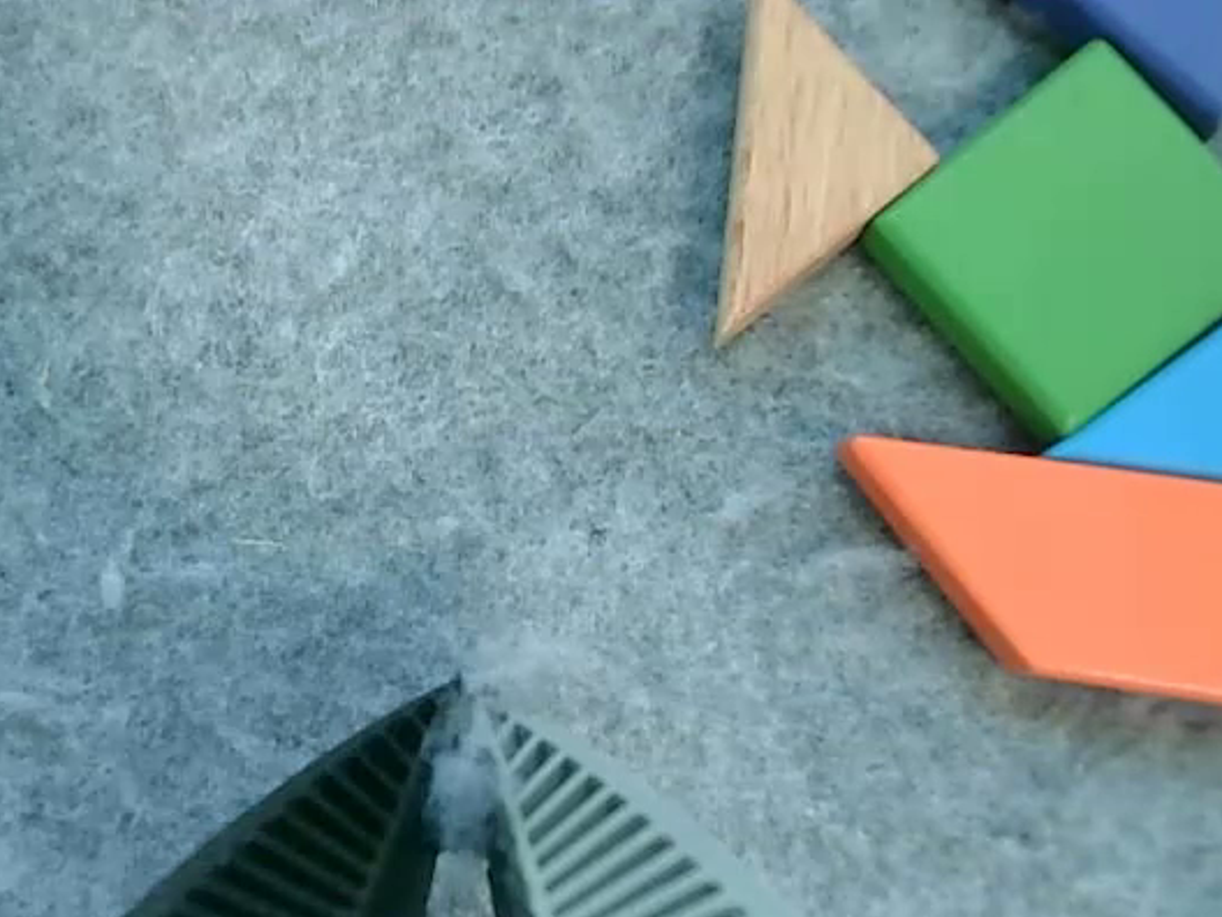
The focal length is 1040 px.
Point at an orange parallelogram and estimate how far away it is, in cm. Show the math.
Pixel: (1075, 566)
Edge pixels: (1024, 671), (1052, 462)
Apparent size = √((1052 - 1024)² + (671 - 462)²) = 211 px
Physical size ≈ 2.4 cm
Distance from the camera = focal length · physical size / apparent size = 1040 · 2.4 / 211 = 11.8 cm
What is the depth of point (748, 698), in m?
0.130
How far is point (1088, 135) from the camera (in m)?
0.123
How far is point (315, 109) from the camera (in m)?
0.143
